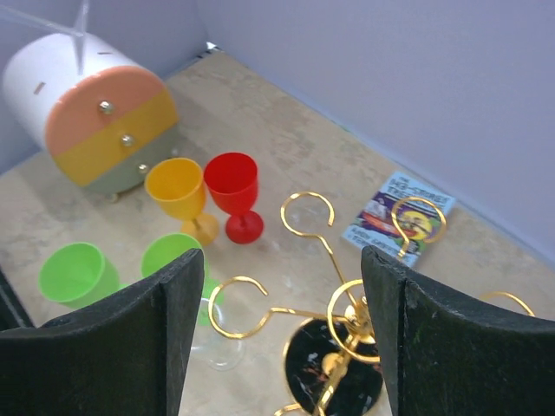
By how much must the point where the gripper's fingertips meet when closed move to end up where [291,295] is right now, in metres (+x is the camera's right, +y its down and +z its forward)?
(0.016, 0.127, 0.439)

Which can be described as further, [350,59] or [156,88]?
[350,59]

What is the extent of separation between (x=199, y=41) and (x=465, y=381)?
107.4cm

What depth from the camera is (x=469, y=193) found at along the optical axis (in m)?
0.660

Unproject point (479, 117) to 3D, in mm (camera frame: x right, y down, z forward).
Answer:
(319, -155, 550)

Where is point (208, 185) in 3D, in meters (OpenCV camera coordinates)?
(-0.113, -0.042, 0.514)

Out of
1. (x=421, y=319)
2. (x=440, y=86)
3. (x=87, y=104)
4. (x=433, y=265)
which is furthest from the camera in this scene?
(x=433, y=265)

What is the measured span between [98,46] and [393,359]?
668mm

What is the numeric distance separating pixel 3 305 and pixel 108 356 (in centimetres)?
70.4

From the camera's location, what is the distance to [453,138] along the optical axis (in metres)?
0.608

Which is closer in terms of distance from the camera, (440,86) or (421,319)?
(421,319)

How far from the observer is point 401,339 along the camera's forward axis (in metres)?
0.098

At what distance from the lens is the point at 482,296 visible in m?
0.579

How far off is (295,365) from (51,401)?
0.503 metres

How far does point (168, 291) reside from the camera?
0.335ft

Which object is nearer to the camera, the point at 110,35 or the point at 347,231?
the point at 347,231

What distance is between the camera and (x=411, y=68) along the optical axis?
580 millimetres

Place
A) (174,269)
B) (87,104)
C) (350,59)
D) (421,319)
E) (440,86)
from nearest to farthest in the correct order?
1. (421,319)
2. (174,269)
3. (87,104)
4. (440,86)
5. (350,59)

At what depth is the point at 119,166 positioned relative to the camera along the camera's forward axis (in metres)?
0.629

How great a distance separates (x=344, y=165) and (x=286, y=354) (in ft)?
1.310

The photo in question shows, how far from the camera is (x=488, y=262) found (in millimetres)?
611

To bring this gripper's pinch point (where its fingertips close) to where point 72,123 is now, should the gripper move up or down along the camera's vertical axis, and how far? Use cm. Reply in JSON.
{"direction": "up", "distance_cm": 15.3}

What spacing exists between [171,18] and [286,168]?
0.517 meters

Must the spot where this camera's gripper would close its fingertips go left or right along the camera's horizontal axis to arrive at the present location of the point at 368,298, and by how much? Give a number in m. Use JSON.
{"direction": "right", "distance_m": 0.035}

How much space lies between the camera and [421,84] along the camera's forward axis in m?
0.587

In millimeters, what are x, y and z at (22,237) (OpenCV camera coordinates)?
(-509, 49, 657)

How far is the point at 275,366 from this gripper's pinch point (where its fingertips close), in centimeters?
44.3
